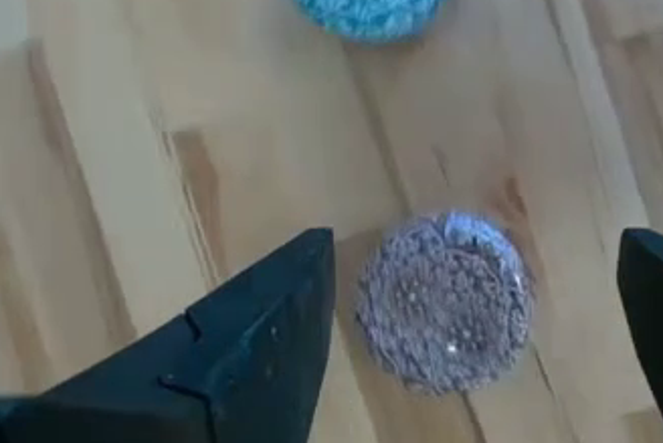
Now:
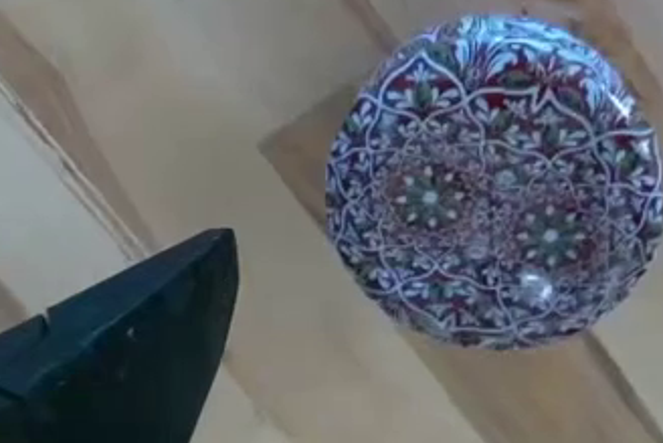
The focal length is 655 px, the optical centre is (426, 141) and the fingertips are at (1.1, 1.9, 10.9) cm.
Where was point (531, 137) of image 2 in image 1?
[469, 279]
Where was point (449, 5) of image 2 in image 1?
[446, 204]
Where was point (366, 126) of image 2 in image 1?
[392, 252]
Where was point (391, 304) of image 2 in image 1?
[374, 350]
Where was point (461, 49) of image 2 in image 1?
[447, 228]
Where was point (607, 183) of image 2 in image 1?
[500, 313]
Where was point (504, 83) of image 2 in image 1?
[463, 250]
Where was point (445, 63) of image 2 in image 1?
[439, 232]
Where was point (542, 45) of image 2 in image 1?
[486, 237]
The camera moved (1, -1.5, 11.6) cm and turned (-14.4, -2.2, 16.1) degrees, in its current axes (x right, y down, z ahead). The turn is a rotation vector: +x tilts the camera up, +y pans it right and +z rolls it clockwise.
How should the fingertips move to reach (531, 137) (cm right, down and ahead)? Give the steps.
Same point in image 1: (469, 279)
Lens distortion: small
With the camera's turn undone = (469, 279) rotated by (14.4, 2.2, -16.1) degrees = (506, 94)
Shift in y = 94 - 137 = -43 px
Pixels from centre = 94 - 141 = -47 px
Depth = (focal length * move down - pixels from centre * move ahead) / shift = (655 * (-1.5) - (-47) * 11.6) / (-43) = (-982.5 - (-545.2)) / (-43) = -437.3 / (-43) = 10.2 cm
Right of the camera = (x - centre x) * depth / focal length = (531 - 426) * 10.2 / 655 = 1.6 cm
Down from the camera = (y - centre y) * depth / focal length = (137 - 141) * 10.2 / 655 = -0.1 cm
From the fingertips = (right, down, depth) - fingertips = (1.6, -0.1, 10.2) - (1.1, 1.9, 10.9) = (0.5, -2.0, -0.7) cm
Would closing now pinch that exact spot? no
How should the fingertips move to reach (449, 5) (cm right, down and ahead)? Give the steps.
Same point in image 1: (446, 204)
Lens distortion: small
With the camera's turn undone = (446, 204) rotated by (14.4, 2.2, -16.1) degrees = (465, 29)
Shift in y = 29 - 5 = 24 px
Pixels from centre = 29 - 141 = -112 px
Depth = (focal length * move down - pixels from centre * move ahead) / shift = (655 * (-1.5) - (-112) * 11.6) / 24 = (-982.5 - (-1299.2)) / 24 = 316.7 / 24 = 13.2 cm
Right of the camera = (x - centre x) * depth / focal length = (449 - 426) * 13.2 / 655 = 0.5 cm
Down from the camera = (y - centre y) * depth / focal length = (5 - 141) * 13.2 / 655 = -2.7 cm
From the fingertips = (right, down, depth) - fingertips = (0.5, -2.7, 13.2) - (1.1, 1.9, 10.9) = (-0.6, -4.6, 2.3) cm
Would closing now pinch that exact spot? no
